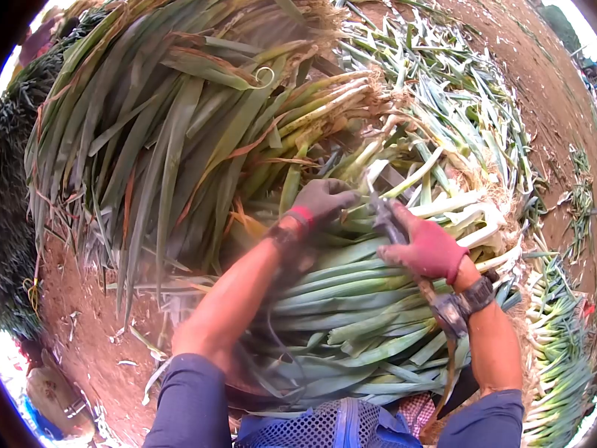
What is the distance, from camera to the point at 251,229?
1.300 feet

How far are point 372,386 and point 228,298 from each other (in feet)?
0.960

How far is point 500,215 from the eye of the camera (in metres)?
0.374

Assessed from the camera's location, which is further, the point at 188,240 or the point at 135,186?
the point at 188,240

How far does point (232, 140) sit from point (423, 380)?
537 millimetres

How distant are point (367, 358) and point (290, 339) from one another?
0.442ft

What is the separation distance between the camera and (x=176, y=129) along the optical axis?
0.293 m

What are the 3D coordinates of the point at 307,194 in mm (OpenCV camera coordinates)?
(15, -48, 372)

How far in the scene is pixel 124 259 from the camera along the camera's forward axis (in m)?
0.308

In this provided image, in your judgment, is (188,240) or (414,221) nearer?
(414,221)

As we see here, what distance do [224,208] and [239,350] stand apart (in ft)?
0.763

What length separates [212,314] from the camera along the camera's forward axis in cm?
24.1

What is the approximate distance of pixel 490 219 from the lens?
0.380 meters

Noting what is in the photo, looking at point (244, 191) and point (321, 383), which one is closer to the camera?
point (321, 383)

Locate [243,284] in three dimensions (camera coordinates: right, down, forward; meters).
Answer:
(-0.069, 0.076, 0.275)

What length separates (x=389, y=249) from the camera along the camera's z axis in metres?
0.309

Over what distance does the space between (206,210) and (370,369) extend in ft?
1.318

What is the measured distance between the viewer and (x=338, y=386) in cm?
30.6

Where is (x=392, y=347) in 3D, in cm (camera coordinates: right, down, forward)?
(15.3, 20.7, 31.8)

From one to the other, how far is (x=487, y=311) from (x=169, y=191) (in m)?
0.479

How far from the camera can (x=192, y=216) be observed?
0.380 m
